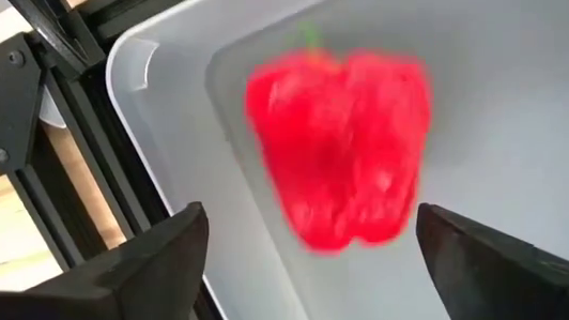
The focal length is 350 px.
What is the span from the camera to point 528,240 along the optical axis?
0.578ft

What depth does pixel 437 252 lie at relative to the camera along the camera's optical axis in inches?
3.69

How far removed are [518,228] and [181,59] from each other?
0.614ft

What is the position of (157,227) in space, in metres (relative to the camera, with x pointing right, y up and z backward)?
(-0.032, -0.017, -0.086)

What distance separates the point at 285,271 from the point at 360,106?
0.430ft

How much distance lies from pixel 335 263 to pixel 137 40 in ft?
0.504

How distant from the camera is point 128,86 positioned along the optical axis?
133mm

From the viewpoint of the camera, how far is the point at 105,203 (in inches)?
8.66

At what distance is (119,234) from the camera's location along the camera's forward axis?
0.739 ft

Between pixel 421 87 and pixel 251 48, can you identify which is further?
pixel 251 48

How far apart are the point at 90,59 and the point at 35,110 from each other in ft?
0.162

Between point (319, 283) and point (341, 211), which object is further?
point (319, 283)

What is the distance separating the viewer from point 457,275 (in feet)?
0.280

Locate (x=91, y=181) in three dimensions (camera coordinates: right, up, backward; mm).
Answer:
(-122, -14, -217)

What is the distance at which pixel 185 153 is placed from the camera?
0.510 ft

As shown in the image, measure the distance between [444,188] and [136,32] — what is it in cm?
15.7

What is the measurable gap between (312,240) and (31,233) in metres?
0.211

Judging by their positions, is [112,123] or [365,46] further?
[112,123]

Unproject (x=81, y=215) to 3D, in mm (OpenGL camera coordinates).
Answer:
(-130, -36, -221)

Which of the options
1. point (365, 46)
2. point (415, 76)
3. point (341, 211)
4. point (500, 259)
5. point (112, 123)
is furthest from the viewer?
point (112, 123)

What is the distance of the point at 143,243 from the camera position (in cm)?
7.6

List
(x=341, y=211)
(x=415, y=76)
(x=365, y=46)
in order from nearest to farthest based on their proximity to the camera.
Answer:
(x=415, y=76) < (x=341, y=211) < (x=365, y=46)

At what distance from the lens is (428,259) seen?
10.0cm
